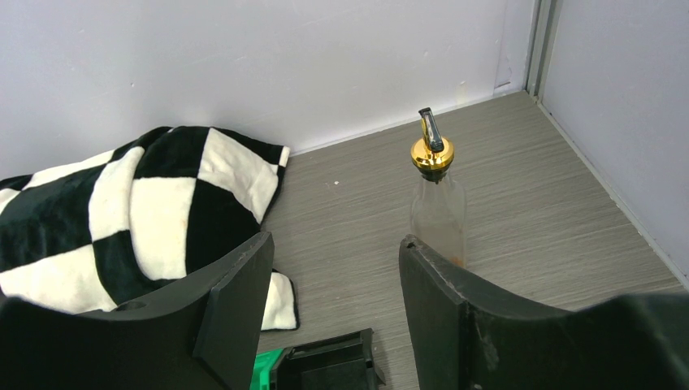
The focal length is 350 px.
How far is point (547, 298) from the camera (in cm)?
44.0
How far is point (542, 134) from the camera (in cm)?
59.9
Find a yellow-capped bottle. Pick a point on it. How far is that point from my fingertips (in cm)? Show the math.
Where the fingertips would meet: pixel (332, 242), depth ≈ 14.9 cm
Yellow-capped bottle: pixel (439, 205), depth ≈ 32.3 cm
Ahead = object depth - fingertip depth = 32.3 - 14.9 = 17.4 cm
Right of the fingertips ≈ 9.4 cm
Down from the fingertips ≈ -1.3 cm
Straight-line distance = sqrt(ahead^2 + right^2 + down^2) = sqrt(17.4^2 + 9.4^2 + (-1.3)^2) = 19.8 cm
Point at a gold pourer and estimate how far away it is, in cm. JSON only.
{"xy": [434, 148], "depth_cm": 27.3}
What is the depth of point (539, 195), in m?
0.53
